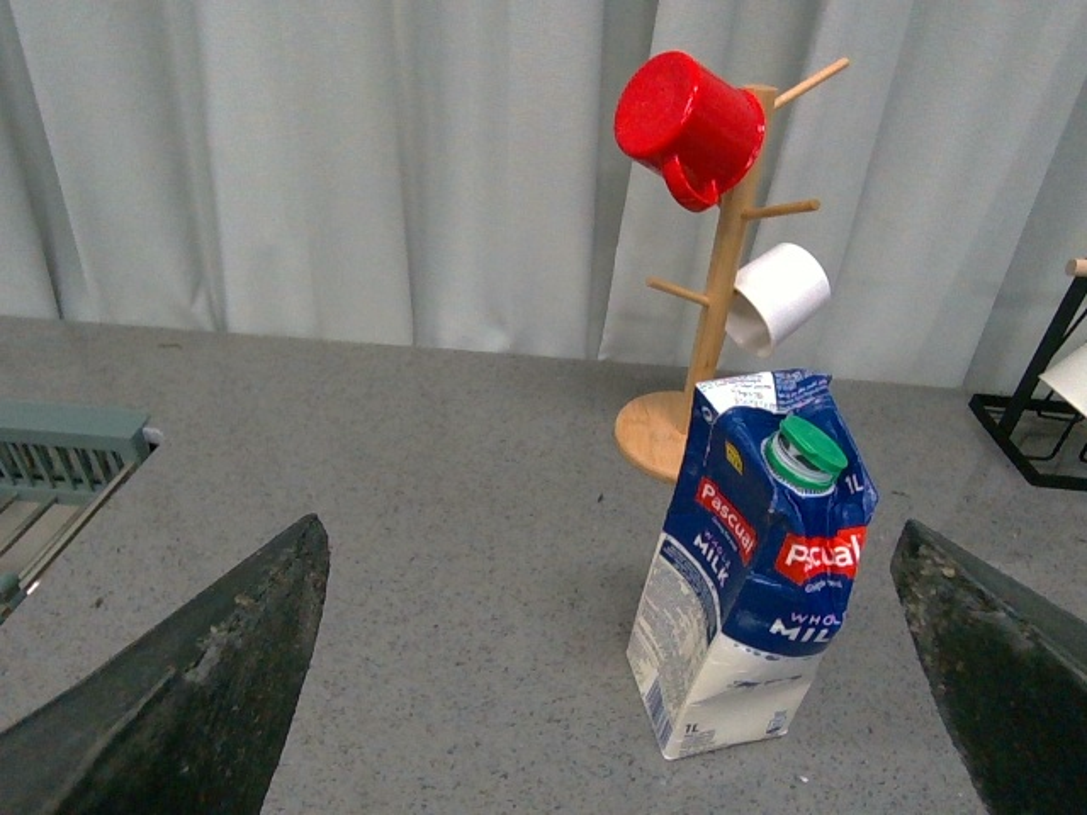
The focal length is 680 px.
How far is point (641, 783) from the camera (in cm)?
34.8
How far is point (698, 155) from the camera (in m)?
0.412
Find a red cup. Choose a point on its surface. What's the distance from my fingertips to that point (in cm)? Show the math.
Where the fingertips would meet: at (610, 541), depth: about 10.2 cm
Red cup: at (688, 126), depth: about 39.5 cm
Ahead = object depth - fingertip depth = 39.5 - 10.2 = 29.3 cm
Right of the fingertips: about 7.6 cm
Down from the fingertips: about -18.9 cm
Distance = sqrt(ahead^2 + right^2 + down^2) = sqrt(29.3^2 + 7.6^2 + (-18.9)^2) = 35.7 cm
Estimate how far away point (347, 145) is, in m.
0.611
